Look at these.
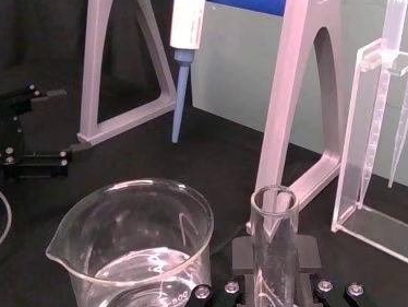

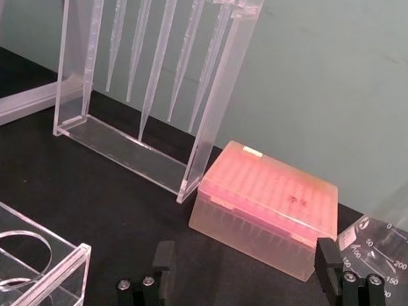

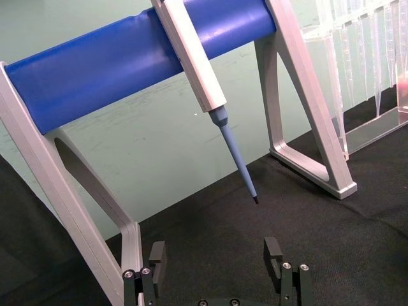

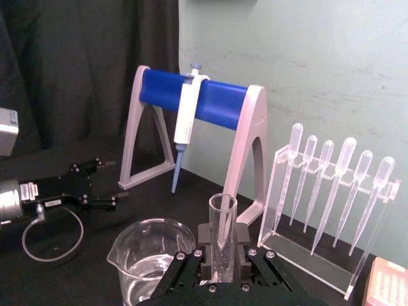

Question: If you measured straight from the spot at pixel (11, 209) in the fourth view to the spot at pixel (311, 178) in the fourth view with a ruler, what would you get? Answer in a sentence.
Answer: The vector from the spot at pixel (11, 209) in the fourth view to the spot at pixel (311, 178) in the fourth view has a length of 29.6 in.

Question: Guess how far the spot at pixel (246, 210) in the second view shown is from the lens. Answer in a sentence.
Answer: The depth of the spot at pixel (246, 210) in the second view shown is 10.9 in.

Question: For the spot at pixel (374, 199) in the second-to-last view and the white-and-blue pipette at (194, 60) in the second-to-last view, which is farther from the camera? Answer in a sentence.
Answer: Comparing the white-and-blue pipette at (194, 60) in the second-to-last view and the spot at pixel (374, 199) in the second-to-last view, the more distant object is the spot at pixel (374, 199) in the second-to-last view.

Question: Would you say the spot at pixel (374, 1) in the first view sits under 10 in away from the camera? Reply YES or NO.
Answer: NO

